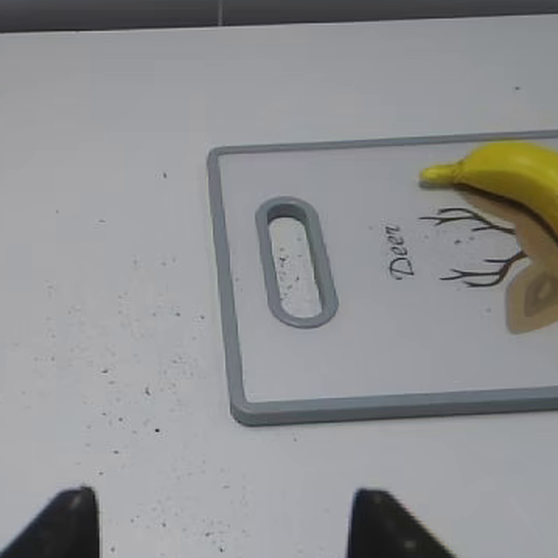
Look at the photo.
Query: Sorting the image centre and the banana by x ascending, which comes first, the centre or the object?
Result: The centre.
Query: Hand placement for shoving the banana toward the gripper: left or right side of it, from the camera's view?
Result: Right.
Query: With pixel columns counted from the left edge, is the cutting board at (411, 300)'s column minus the centre column negative or positive?
Result: Positive.
